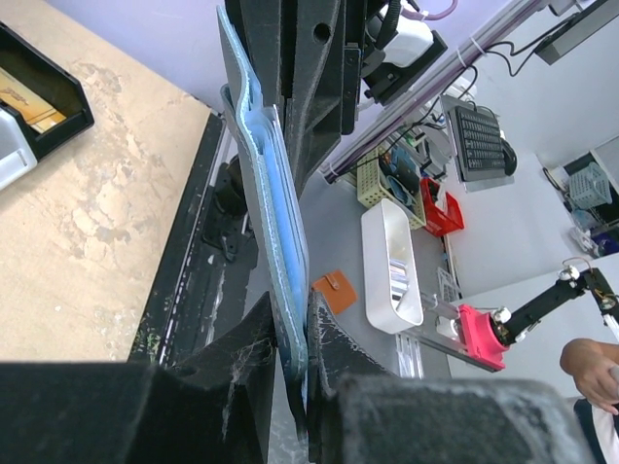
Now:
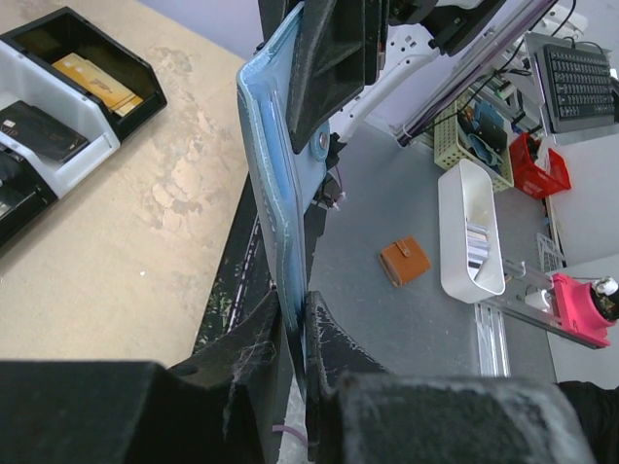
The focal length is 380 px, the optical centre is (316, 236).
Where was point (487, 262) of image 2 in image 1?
[406, 294]
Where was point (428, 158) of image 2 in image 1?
[352, 195]
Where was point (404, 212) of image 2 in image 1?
[332, 246]
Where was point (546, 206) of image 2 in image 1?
[444, 243]
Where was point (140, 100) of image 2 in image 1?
[63, 117]
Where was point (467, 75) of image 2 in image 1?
[390, 124]
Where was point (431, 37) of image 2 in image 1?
[367, 88]
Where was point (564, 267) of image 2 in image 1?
[461, 299]
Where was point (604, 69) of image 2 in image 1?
[497, 131]
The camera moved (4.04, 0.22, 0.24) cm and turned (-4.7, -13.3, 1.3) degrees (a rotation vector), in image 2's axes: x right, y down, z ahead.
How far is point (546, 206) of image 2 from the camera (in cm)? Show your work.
In image 1: (444, 243)
Lens distortion: small
Without the rotation = (444, 243) rotated by (4.7, 13.3, -1.3) degrees = (553, 206)
Parallax in x = 553 − 546 = 7 px, too small to triangulate
Estimated depth ≈ 299.4 cm
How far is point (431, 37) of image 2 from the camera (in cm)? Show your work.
In image 1: (367, 88)
Lens distortion: small
Without the rotation = (367, 88) rotated by (4.7, 13.3, -1.3) degrees = (461, 38)
Parallax in x = 461 − 431 = 30 px
Pixels from centre = 461 − 316 = 145 px
Depth = (focal length × move right − pixels from centre × move ahead) ÷ parallax = (380 × 4.04 − 145 × 0.24) ÷ 30 = (1535.2 − 34.8) ÷ 30 = 1500.4 ÷ 30 = 50.0 cm
